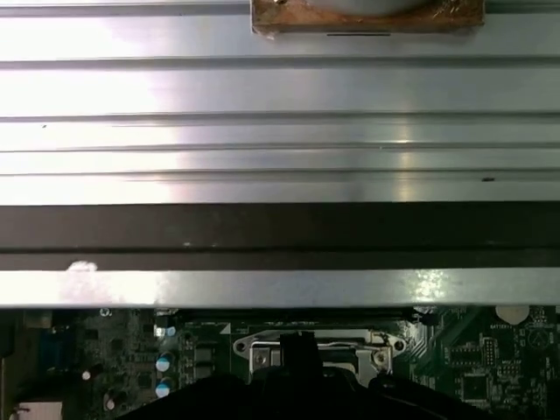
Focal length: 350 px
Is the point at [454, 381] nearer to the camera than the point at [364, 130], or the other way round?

The point at [454, 381]

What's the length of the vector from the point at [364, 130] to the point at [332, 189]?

4.7 cm

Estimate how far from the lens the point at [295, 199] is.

24.4 cm

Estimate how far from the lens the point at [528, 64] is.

24.0 cm

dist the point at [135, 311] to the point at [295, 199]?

12.5 cm

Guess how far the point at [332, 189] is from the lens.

24.3 cm

